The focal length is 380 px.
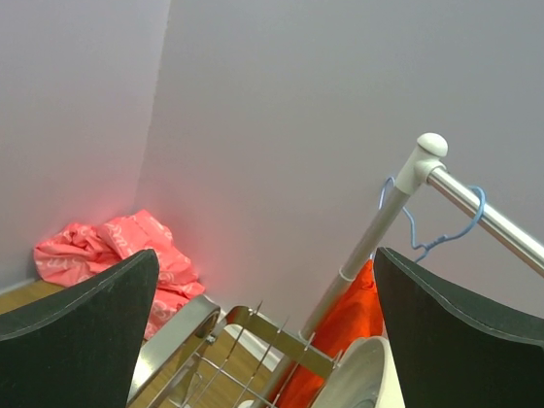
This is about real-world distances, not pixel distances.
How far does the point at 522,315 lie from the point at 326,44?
22.34 inches

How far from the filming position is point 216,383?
0.71m

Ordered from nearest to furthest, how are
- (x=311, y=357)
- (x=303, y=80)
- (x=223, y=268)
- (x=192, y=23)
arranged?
(x=311, y=357)
(x=303, y=80)
(x=192, y=23)
(x=223, y=268)

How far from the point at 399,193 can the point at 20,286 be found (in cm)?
73.6

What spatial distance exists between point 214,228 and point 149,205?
201 mm

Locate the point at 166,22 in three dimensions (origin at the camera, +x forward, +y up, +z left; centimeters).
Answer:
(72.9, 34.5, 20.1)

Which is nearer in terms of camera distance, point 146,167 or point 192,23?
point 192,23

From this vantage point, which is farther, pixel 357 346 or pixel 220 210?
pixel 220 210

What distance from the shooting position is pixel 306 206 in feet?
2.23

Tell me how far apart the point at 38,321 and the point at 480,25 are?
0.56m

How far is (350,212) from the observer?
63.6cm

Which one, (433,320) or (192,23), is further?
(192,23)

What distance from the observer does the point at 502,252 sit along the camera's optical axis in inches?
20.59

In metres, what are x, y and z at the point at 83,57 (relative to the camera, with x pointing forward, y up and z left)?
(0.632, 0.241, 0.312)

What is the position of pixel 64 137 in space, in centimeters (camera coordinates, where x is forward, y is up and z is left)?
(68.7, 11.9, 37.2)

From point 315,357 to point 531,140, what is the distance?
38.0cm

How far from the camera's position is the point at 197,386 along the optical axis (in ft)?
2.23

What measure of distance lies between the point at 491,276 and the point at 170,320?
0.47m

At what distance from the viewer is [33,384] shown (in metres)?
0.08

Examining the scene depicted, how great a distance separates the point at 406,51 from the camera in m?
0.52

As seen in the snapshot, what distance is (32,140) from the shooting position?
64.1 cm

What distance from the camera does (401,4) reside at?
20.08 inches

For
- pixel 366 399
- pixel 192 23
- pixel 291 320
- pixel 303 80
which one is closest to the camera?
pixel 366 399
